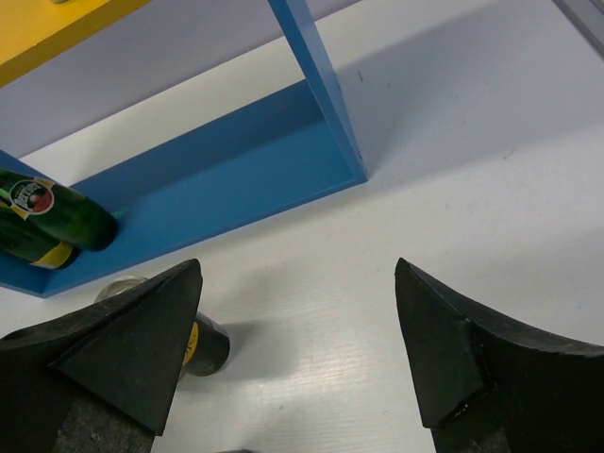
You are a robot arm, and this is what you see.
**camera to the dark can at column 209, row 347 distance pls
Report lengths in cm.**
about 35.7 centimeters

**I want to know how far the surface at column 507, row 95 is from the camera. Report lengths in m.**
about 0.409 meters

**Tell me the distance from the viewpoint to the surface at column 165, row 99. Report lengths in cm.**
about 65.6 centimeters

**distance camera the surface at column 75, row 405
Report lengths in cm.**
about 7.2 centimeters

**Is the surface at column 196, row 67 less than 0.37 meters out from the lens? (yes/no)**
no

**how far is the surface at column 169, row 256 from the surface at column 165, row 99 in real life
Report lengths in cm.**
about 31.9 centimeters

